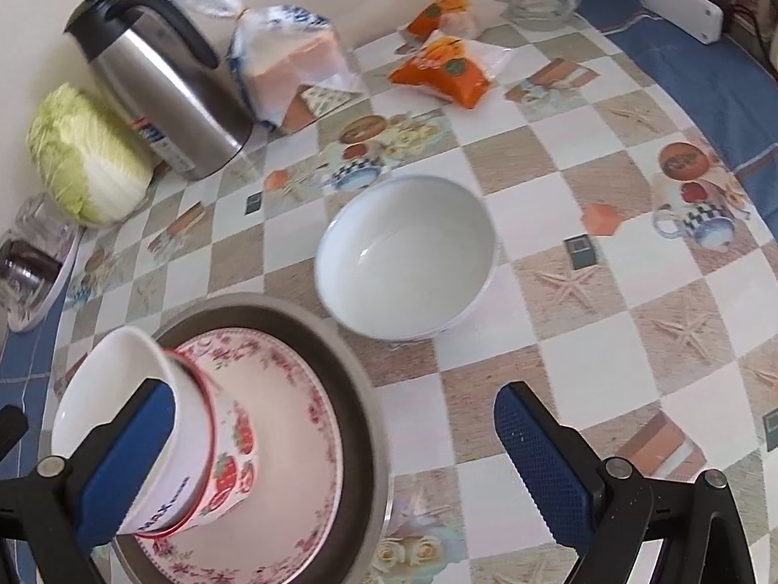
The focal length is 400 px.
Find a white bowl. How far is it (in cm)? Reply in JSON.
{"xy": [408, 256], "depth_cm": 26.8}
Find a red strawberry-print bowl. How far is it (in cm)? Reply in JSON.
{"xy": [228, 484], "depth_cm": 18.2}
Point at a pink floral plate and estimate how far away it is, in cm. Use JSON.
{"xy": [260, 546], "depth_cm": 19.8}
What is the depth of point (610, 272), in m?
0.219
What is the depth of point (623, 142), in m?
0.252
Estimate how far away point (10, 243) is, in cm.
50.6
